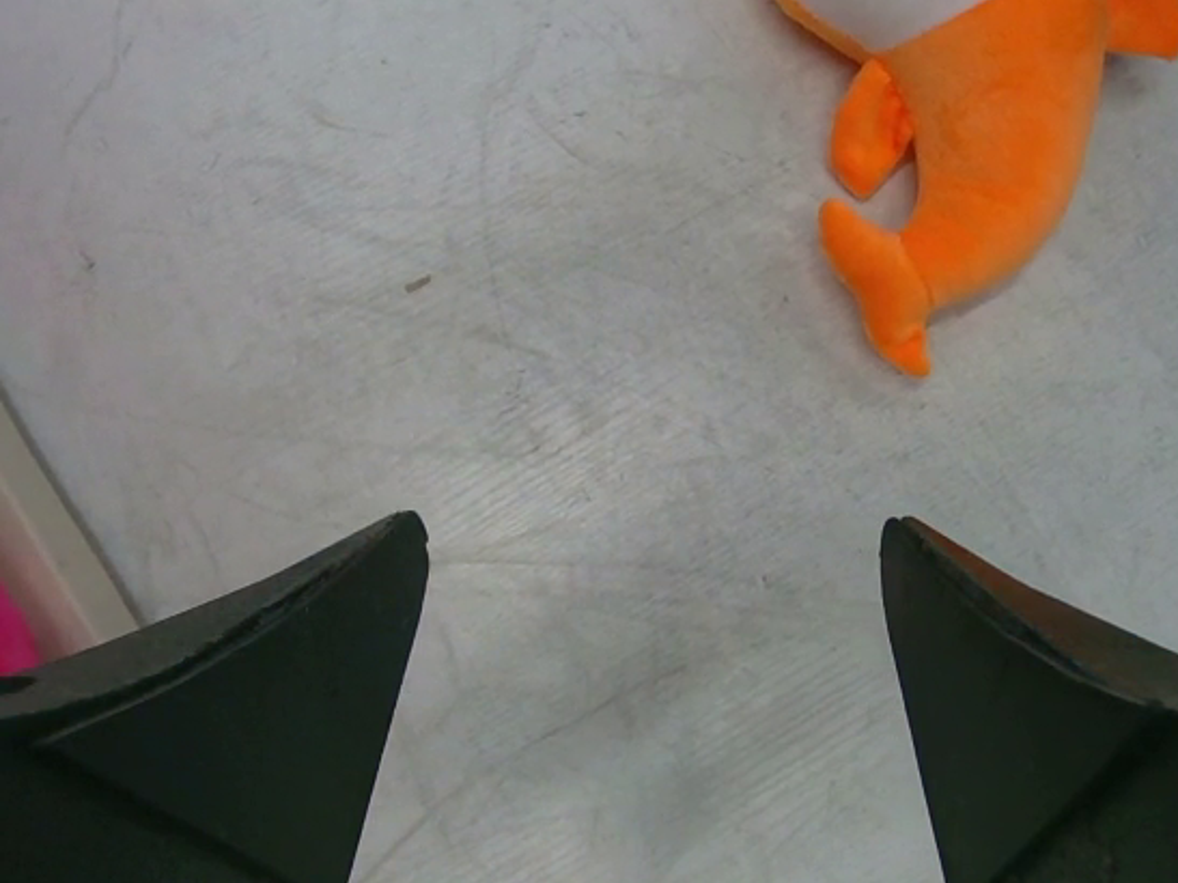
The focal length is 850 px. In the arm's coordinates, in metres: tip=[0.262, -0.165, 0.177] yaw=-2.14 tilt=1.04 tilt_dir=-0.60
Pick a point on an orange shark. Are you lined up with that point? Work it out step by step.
Orange shark: pixel (978, 18)
Spot straight below the gripper: (653, 550)
Offset right in the image ≈ 0.105 m
Offset up in the image ≈ 0.174 m
Image right, in the arm's axes = (cos(yaw), sin(yaw)) = (cos(-2.14), sin(-2.14)) = (-0.539, -0.842)
Image up, in the arm's axes = (-sin(yaw), cos(yaw)) = (0.842, -0.539)
Move = offset right × image right + offset up × image up = 0.105 × (-0.539, -0.842) + 0.174 × (0.842, -0.539) = (0.090, -0.182) m
Goal = tip + move = (0.262, -0.165) + (0.090, -0.182) = (0.352, -0.347) m
Length of the move = √(0.090² + (-0.182)²) = 0.203 m
Lined up (within 0.02 m)? 0.203 ≥ 0.02, so no
